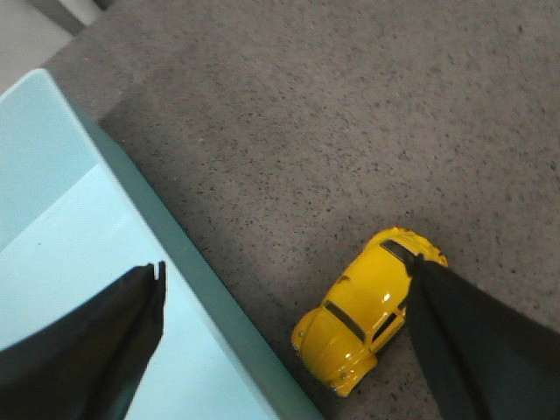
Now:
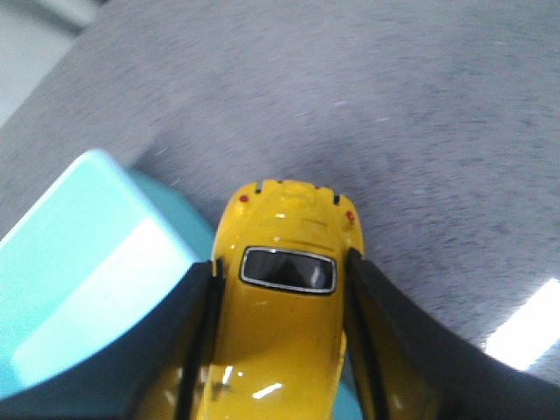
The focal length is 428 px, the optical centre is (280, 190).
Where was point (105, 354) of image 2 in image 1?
on the gripper
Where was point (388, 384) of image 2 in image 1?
on the gripper
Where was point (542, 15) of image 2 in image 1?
out of view
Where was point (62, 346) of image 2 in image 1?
out of view
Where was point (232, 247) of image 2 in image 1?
moved
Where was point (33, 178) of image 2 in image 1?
out of view
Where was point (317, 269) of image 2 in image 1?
moved
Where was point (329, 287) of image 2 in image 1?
moved
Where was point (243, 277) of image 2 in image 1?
moved
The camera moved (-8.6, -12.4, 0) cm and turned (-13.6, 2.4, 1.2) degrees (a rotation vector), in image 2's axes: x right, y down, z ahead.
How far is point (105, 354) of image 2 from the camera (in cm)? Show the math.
In image 1: it moves with the camera, so can't triangulate
Depth by eye: about 7.3 cm
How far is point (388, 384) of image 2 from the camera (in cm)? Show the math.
In image 1: it moves with the camera, so can't triangulate
Depth by eye: about 8.2 cm
